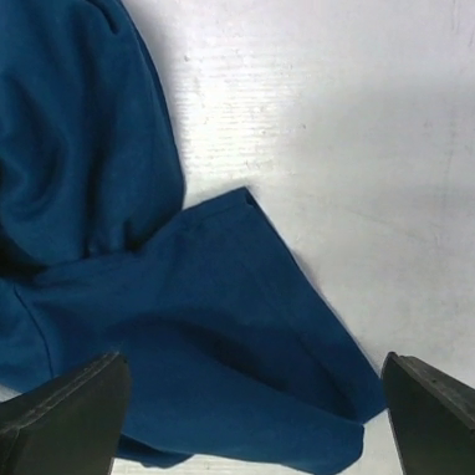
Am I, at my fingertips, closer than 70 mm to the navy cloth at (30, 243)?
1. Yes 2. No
2
